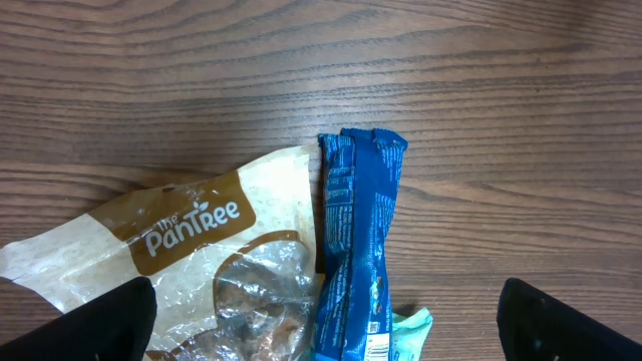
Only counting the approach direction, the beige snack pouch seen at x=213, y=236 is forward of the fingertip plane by 0.08 m.
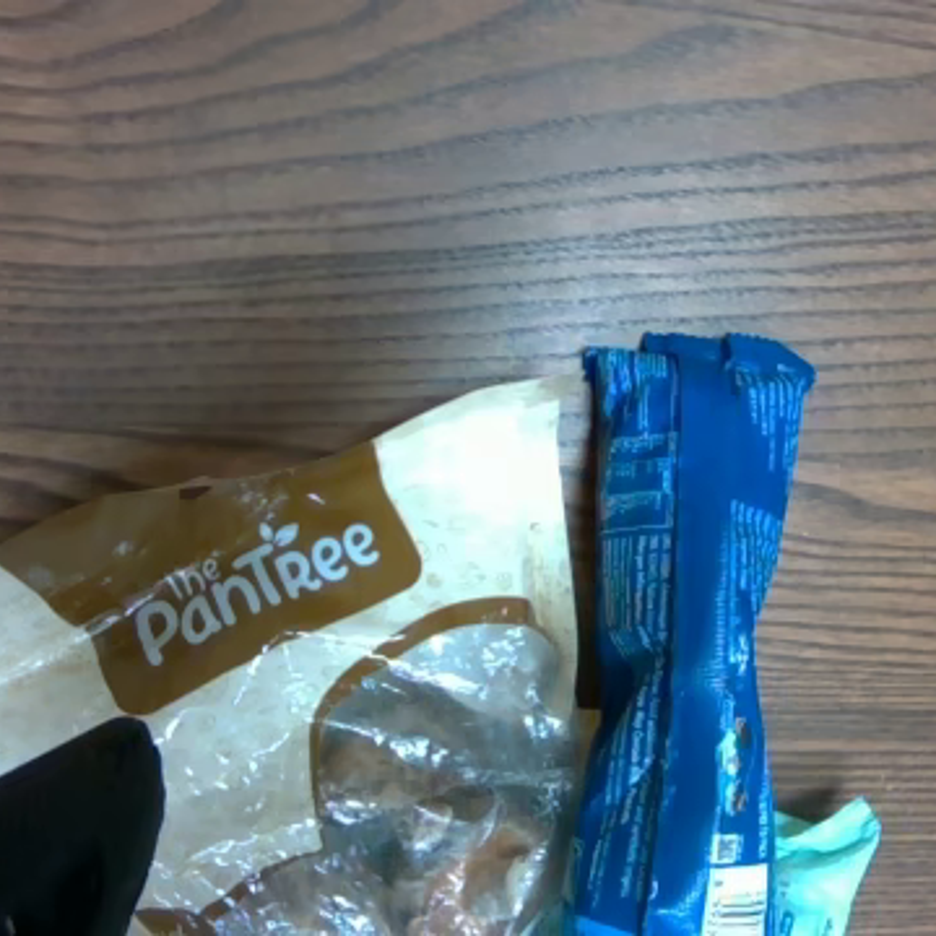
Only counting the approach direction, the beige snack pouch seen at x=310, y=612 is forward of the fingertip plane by 0.08 m.
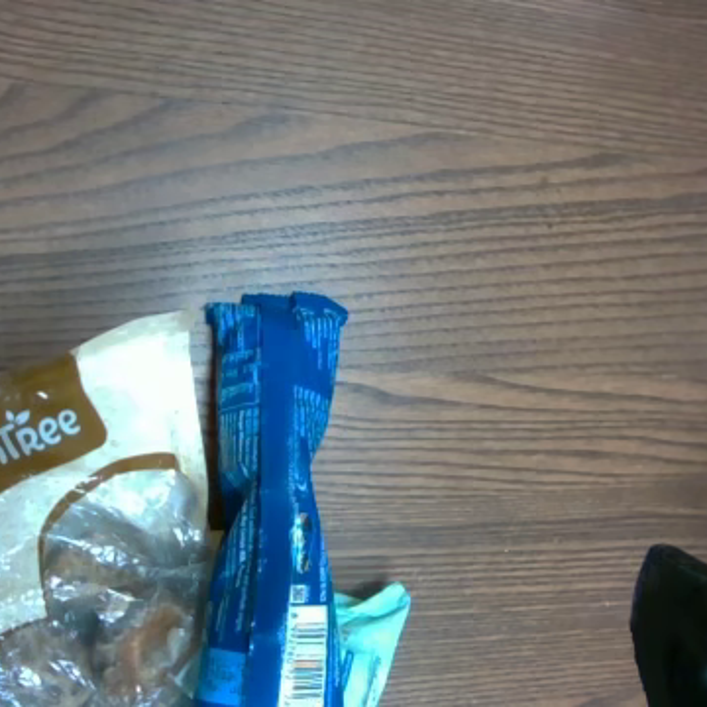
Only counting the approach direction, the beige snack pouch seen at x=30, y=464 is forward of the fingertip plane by 0.12 m.
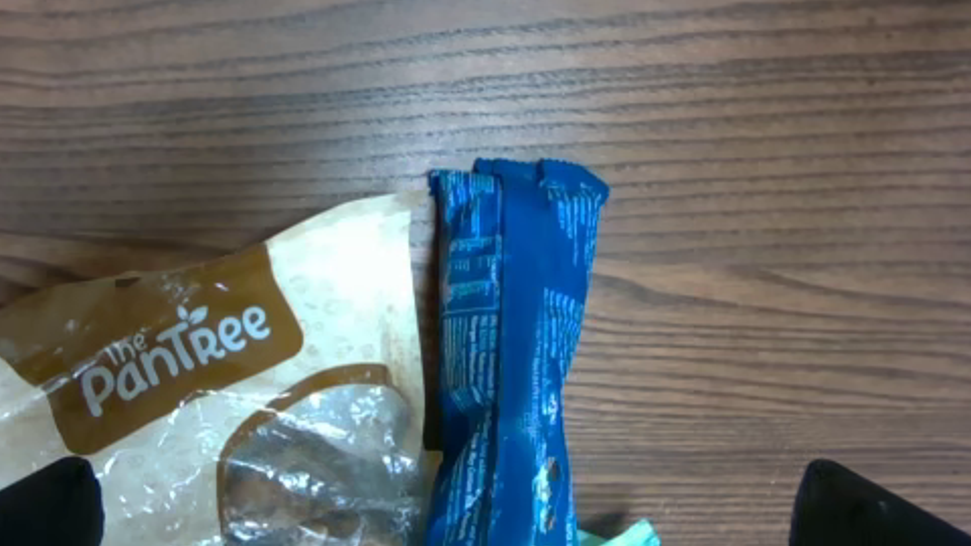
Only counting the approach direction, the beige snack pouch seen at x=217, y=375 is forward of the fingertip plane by 0.08 m.
